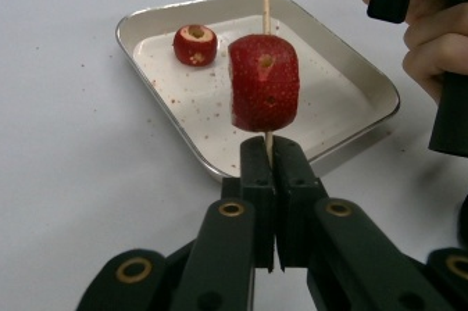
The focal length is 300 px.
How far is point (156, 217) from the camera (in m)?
0.139
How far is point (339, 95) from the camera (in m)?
0.213
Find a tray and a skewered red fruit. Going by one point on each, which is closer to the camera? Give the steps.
Tray: at (349, 99), depth ≈ 21.3 cm
Skewered red fruit: at (263, 68), depth ≈ 8.0 cm
Compare the depths: 8.0 < 21.3
Answer: skewered red fruit
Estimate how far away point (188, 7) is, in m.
0.220
